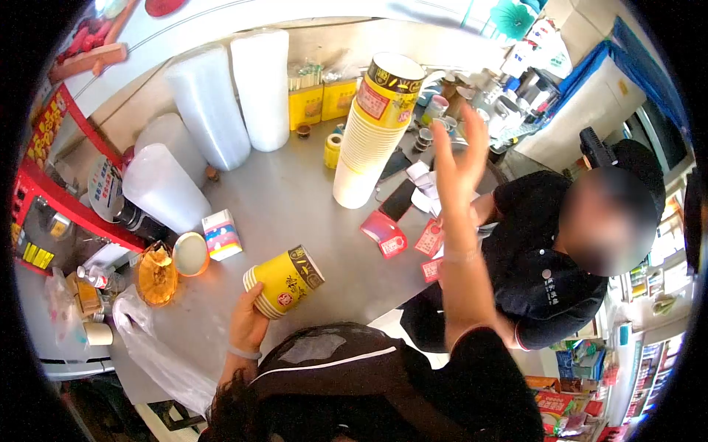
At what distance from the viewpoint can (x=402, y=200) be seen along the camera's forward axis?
72.5 cm

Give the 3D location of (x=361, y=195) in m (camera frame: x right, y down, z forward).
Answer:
(0.015, -0.080, 0.638)

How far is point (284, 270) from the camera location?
38.5cm

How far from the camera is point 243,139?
631 millimetres

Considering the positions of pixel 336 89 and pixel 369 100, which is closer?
pixel 369 100

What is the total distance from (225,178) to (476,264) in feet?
2.731

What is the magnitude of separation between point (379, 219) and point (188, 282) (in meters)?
0.651

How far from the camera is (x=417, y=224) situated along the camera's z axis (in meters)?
0.695

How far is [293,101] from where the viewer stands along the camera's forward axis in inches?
24.73

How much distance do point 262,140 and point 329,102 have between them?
10.75 inches

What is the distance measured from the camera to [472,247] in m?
0.294

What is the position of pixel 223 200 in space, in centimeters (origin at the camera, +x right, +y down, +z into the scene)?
(-51.9, -9.1, 77.4)

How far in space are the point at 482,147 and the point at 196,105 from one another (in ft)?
2.135

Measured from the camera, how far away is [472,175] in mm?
265

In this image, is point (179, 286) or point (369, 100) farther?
point (179, 286)

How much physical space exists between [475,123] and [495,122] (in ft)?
2.908

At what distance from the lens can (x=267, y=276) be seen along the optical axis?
38.4 cm

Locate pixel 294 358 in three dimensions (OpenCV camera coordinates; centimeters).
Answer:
(-9.0, 19.6, 27.8)

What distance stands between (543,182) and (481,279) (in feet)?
1.306

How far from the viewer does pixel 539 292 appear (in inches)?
15.13
